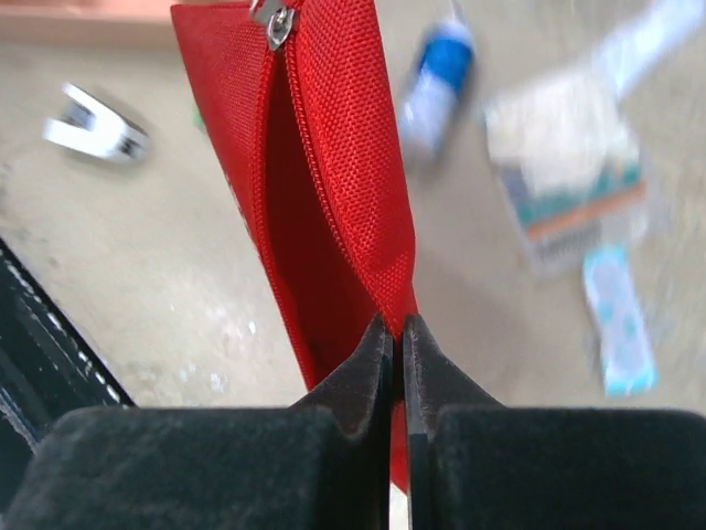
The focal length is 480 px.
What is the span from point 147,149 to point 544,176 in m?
0.285

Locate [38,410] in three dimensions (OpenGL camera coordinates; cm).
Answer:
(-21.9, -10.2, -35.6)

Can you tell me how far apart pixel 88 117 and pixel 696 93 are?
0.415 meters

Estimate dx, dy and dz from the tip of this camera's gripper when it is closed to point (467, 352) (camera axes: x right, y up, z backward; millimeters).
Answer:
(59, -38, -150)

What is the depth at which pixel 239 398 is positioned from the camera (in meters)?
0.329

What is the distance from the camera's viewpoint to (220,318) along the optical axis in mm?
340

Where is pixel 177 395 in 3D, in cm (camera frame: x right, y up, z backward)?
(-11.9, -9.0, -34.0)

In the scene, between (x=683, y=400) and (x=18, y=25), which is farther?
(x=18, y=25)

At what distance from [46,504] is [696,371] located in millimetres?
330

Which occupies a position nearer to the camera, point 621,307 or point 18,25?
point 621,307

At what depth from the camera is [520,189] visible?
305 millimetres

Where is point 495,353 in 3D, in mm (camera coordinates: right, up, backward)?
(91, -56, -295)

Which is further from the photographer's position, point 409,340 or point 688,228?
point 688,228

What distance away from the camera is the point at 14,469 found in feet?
1.144

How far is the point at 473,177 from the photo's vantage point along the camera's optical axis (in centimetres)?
31.3

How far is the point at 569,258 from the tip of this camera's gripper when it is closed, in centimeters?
19.1

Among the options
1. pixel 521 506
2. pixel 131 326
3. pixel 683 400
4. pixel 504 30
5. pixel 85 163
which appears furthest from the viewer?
pixel 85 163

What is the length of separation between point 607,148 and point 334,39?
243 mm

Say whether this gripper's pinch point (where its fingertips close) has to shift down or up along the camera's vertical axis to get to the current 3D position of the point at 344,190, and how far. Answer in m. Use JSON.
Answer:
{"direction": "up", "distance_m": 0.035}

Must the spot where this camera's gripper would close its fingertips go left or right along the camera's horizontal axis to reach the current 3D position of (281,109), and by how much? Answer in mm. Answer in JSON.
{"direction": "left", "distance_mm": 32}

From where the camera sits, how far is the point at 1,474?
0.350 meters

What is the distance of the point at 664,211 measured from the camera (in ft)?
0.928

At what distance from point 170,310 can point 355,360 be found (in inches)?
10.92

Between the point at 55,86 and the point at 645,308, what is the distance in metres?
0.458

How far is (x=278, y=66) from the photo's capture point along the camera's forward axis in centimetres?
11.6

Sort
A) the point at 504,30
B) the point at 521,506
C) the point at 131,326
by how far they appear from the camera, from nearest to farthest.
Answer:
the point at 521,506 → the point at 504,30 → the point at 131,326

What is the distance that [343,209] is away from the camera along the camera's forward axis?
11.3 centimetres
